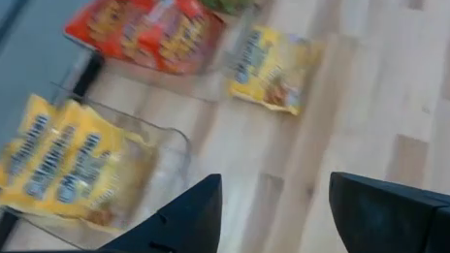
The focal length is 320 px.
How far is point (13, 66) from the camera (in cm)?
155.1
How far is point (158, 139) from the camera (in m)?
0.49
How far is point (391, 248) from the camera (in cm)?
6.9
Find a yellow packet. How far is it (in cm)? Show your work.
Location: (276, 62)
Edge pixels: (240, 57), (306, 80)
Apparent size = sqrt((306 - 240)^2 + (80 - 57)^2) = 70 px
Physical size ≈ 10.7 cm
Distance = focal length * physical size / apparent size = 320 * 10.7 / 70 = 48.9 cm
